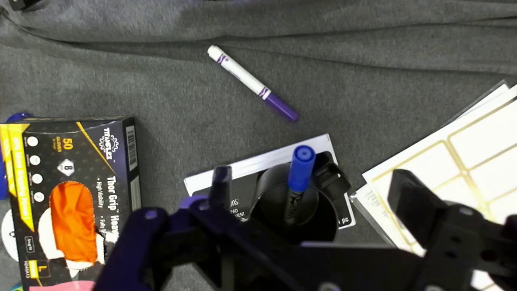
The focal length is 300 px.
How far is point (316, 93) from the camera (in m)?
0.37
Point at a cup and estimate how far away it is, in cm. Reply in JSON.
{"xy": [321, 216], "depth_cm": 31.5}
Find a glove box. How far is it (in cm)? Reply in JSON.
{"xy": [80, 182], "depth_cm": 34.0}
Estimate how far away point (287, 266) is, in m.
0.08
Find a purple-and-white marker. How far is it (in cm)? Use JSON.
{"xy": [253, 82], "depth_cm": 36.1}
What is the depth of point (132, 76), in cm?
38.5
